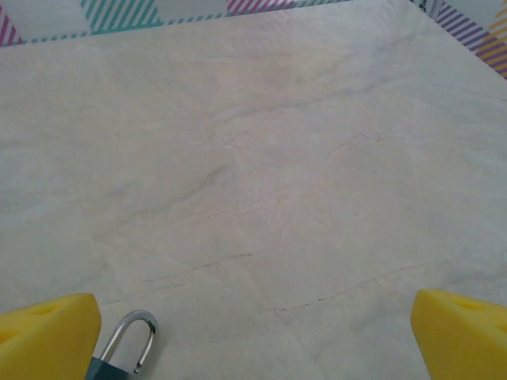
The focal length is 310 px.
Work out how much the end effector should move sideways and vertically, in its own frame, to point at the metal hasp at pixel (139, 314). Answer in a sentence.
The alignment correction needed for the metal hasp at pixel (139, 314) in the gripper's own frame is 0.054 meters left and 0.046 meters down.

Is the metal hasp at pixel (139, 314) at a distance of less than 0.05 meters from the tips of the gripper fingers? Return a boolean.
false

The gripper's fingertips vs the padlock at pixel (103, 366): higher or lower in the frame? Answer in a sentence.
In the frame, the gripper's fingertips appear higher than the padlock at pixel (103, 366).

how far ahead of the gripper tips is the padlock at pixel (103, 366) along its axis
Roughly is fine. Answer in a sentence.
Along the tool axis, the padlock at pixel (103, 366) sits beyond the tool tip by 1 centimeter.

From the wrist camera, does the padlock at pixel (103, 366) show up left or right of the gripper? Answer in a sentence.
Measured against the claw, the padlock at pixel (103, 366) lies left.

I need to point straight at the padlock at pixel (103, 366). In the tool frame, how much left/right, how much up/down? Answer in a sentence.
The alignment correction needed for the padlock at pixel (103, 366) in the gripper frame is 0.060 meters left and 0.044 meters down.

